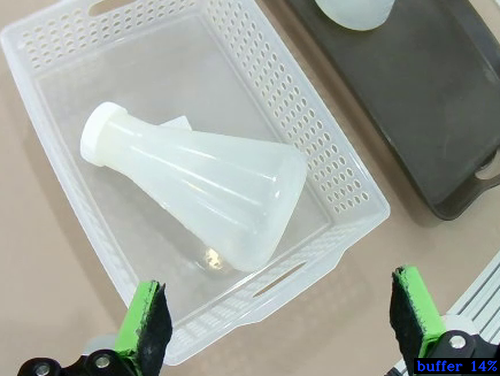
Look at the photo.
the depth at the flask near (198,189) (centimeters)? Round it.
29 centimetres

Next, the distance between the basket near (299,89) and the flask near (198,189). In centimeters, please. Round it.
13 centimetres

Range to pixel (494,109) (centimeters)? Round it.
50 centimetres

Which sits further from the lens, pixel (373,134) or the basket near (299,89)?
pixel (373,134)

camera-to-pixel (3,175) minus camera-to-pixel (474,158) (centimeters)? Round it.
-14 centimetres

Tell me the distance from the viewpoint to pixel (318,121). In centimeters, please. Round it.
35 centimetres

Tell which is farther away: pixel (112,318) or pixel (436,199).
pixel (436,199)

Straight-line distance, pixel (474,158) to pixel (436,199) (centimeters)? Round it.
9 centimetres

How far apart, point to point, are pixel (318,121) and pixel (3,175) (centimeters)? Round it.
28 centimetres

